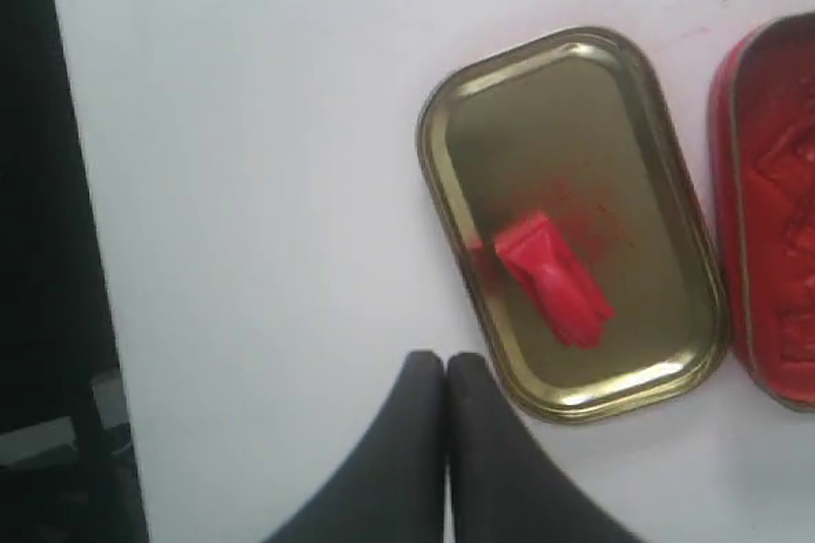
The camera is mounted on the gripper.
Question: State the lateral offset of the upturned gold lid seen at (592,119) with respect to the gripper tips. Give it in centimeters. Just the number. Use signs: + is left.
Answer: -5.9

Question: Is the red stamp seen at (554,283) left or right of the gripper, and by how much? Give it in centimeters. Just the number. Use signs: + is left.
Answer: -4.4

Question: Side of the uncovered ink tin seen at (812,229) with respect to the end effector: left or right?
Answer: right

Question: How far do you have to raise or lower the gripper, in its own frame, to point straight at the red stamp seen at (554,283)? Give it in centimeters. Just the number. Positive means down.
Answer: 2.5

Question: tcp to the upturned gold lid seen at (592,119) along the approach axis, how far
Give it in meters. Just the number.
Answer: 0.151

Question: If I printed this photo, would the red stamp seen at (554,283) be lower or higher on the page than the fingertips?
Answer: higher

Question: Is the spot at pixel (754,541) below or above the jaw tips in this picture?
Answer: below

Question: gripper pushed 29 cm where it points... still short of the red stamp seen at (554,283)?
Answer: no

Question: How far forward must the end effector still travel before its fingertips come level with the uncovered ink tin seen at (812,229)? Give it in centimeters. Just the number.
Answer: 13.1

